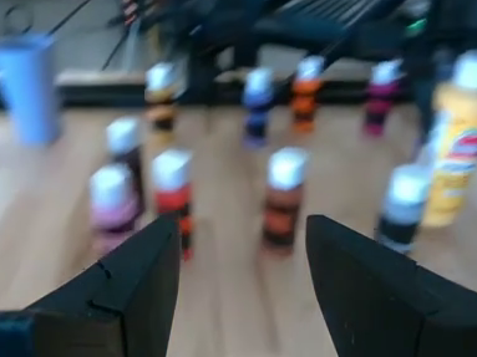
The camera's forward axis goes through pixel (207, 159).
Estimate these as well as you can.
1. Compute the offset of the large yellow white-capped bottle from the fingertips (where they meet when closed) in the camera frame, x right, y down, z forward, in cm.
(20.0, -6.8, 21.3)
